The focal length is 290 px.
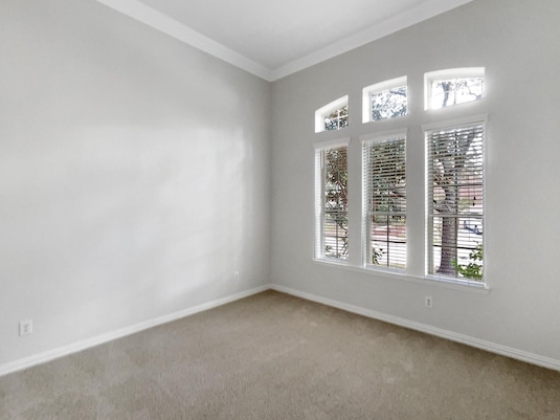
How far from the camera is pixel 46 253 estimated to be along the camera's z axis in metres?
2.56

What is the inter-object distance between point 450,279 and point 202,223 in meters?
2.94

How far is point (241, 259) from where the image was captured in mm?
4346

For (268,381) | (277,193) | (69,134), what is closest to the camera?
(268,381)

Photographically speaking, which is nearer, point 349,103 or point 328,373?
point 328,373

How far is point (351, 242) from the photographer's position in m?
3.87

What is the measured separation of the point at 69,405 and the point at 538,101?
4.39 m

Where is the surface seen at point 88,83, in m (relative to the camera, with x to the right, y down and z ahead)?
(-1.87, -1.23, 2.84)

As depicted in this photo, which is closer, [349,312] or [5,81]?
[5,81]

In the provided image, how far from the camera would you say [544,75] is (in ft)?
8.60

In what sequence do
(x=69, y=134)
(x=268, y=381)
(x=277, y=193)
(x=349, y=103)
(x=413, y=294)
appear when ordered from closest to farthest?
(x=268, y=381) → (x=69, y=134) → (x=413, y=294) → (x=349, y=103) → (x=277, y=193)

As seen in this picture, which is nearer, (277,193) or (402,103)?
(402,103)

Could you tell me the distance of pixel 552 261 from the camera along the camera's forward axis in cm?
258

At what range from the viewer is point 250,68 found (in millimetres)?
4463

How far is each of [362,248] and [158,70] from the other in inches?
128

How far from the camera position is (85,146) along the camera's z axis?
9.20 ft

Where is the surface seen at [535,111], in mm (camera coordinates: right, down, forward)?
(2225, -856, 2658)

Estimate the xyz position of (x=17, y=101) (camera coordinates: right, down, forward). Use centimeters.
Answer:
(-221, -91, 243)

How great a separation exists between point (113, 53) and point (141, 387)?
3145mm

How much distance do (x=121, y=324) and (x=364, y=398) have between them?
8.13 ft

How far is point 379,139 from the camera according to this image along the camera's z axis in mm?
3646

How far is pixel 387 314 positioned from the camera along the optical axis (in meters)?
3.51

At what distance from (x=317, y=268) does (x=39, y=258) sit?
10.4 ft
